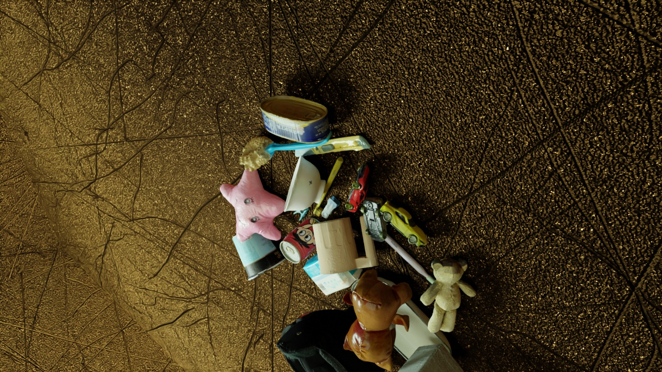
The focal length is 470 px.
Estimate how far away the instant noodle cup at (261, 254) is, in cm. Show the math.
Endpoints: (234, 236), (251, 279)
True size ≈ 12.3 cm
Size in pixels = √((251 − 234)² + (279 − 236)²) = 46 px
Depth = focal length × true size ÷ size in pixels = 470 × 12.3 ÷ 46 = 125.7 cm
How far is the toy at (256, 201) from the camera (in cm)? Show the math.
Endpoints: (244, 169), (243, 241)
True size ≈ 17.1 cm
Size in pixels = √((244 − 243)² + (241 − 169)²) = 72 px
Depth = focal length × true size ÷ size in pixels = 470 × 17.1 ÷ 72 = 111.6 cm
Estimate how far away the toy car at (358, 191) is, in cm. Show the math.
Endpoints: (367, 165), (351, 212)
True size ≈ 9.3 cm
Size in pixels = √((367 − 351)² + (212 − 165)²) = 50 px
Depth = focal length × true size ÷ size in pixels = 470 × 9.3 ÷ 50 = 87.4 cm
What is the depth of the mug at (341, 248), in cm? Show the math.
Endpoints: (316, 250), (373, 241)
True size ≈ 11.7 cm
Size in pixels = √((373 − 316)² + (250 − 241)²) = 58 px
Depth = focal length × true size ÷ size in pixels = 470 × 11.7 ÷ 58 = 94.8 cm
